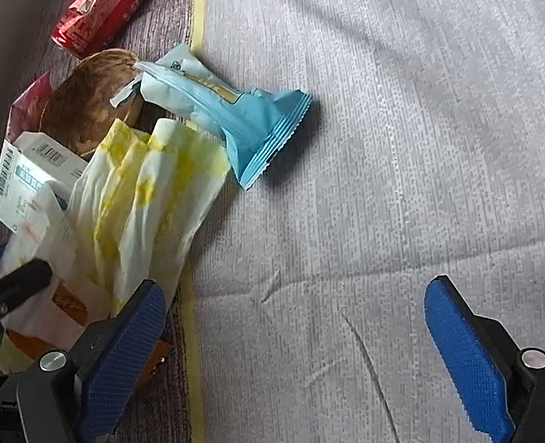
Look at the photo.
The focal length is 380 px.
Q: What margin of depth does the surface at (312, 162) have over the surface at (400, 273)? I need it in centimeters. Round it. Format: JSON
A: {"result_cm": 3}
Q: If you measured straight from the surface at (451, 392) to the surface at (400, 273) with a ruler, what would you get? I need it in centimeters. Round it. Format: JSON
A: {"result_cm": 7}
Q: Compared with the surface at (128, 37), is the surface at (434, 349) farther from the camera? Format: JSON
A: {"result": false}
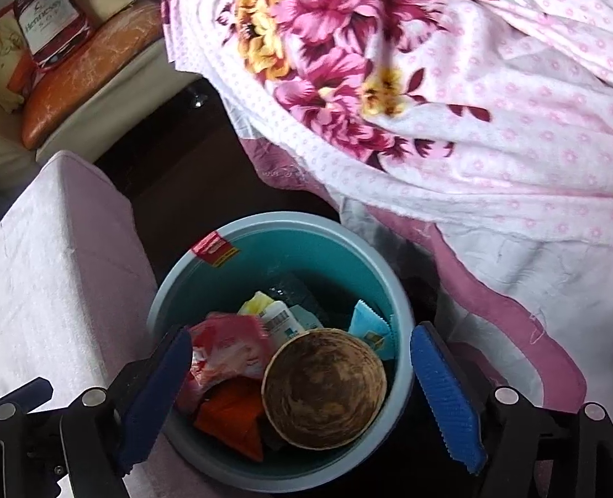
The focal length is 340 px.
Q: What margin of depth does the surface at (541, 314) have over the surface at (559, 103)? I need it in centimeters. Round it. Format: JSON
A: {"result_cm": 7}
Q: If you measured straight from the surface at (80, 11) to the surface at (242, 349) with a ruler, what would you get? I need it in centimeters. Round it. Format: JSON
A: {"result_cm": 138}
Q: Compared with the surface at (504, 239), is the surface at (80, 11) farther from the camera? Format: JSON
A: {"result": true}
